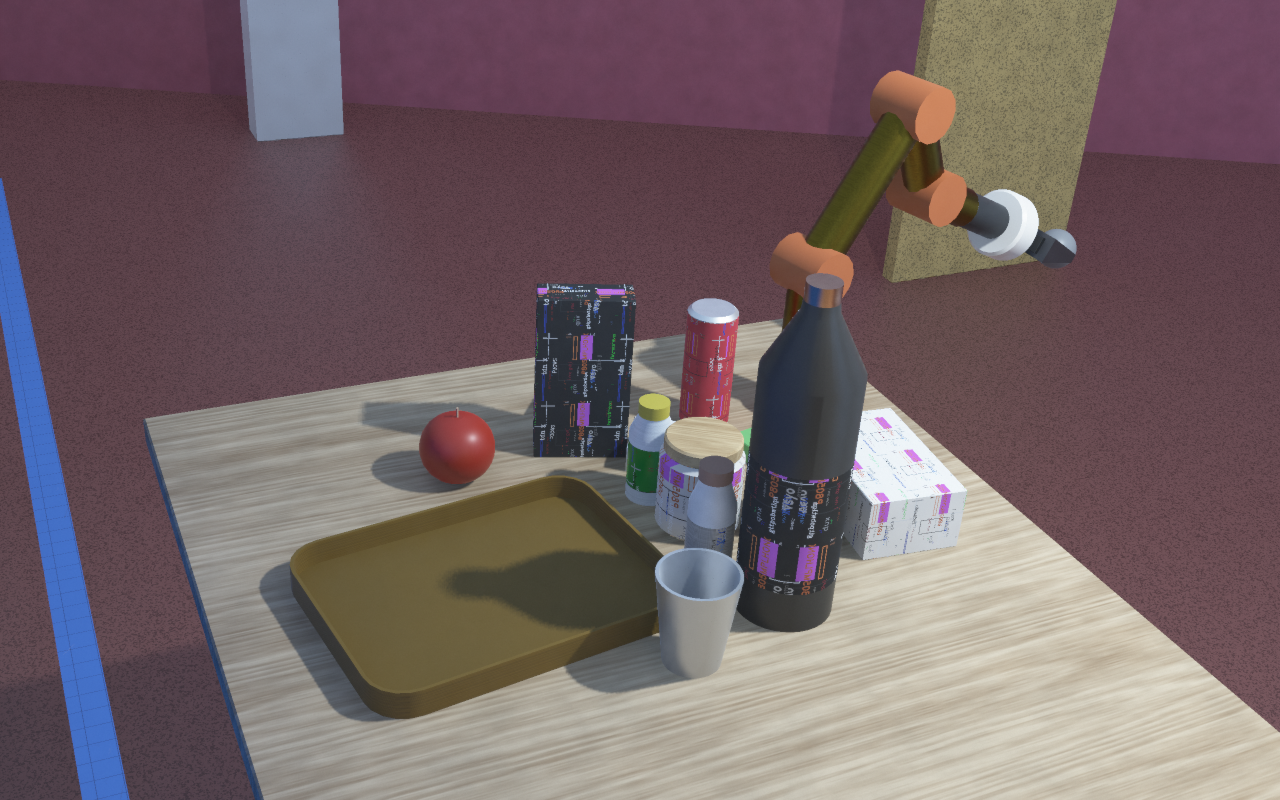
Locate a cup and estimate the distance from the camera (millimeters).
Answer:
(694, 619), 1139 millimeters

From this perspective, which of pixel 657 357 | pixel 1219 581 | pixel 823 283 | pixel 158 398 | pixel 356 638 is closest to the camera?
pixel 823 283

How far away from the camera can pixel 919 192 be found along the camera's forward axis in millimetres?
1551

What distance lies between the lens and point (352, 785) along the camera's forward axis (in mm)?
1053

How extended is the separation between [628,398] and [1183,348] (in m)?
2.48

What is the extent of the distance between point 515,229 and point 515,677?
2853mm

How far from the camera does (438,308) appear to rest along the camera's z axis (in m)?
3.47

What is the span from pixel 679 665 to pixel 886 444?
1.153ft

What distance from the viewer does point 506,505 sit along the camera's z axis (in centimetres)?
136.8

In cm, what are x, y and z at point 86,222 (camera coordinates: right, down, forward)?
(-145.3, -46.6, 378.6)

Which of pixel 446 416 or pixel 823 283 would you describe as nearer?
pixel 823 283

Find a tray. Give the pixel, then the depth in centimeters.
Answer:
[477, 593], 125.4 centimeters

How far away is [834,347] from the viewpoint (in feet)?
3.69

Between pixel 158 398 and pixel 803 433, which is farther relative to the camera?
pixel 158 398

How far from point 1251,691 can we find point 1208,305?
1603mm

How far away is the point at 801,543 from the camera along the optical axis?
1.19 m

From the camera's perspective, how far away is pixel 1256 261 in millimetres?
4033

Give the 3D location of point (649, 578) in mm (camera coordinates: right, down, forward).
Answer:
(8, 159, 1288)

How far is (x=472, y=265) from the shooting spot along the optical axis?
3696 millimetres
